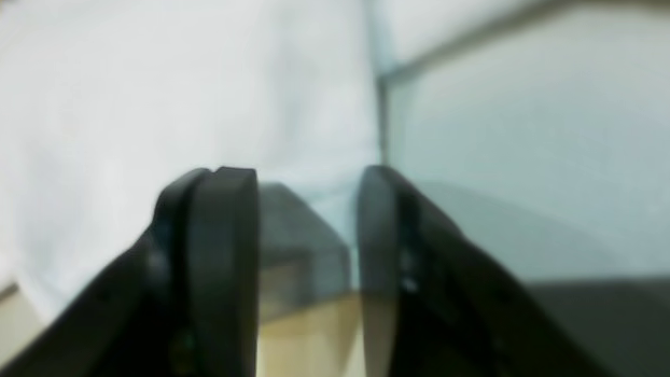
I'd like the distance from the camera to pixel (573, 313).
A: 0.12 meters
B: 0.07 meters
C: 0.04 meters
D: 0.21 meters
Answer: A
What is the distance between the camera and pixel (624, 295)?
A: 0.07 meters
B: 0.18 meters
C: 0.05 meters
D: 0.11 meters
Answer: D
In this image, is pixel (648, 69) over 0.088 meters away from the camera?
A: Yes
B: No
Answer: A
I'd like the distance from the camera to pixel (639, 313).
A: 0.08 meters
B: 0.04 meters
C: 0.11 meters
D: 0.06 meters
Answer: C
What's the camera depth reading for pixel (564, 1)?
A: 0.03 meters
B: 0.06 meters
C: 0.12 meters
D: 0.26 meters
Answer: C
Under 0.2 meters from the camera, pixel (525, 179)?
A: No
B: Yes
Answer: B
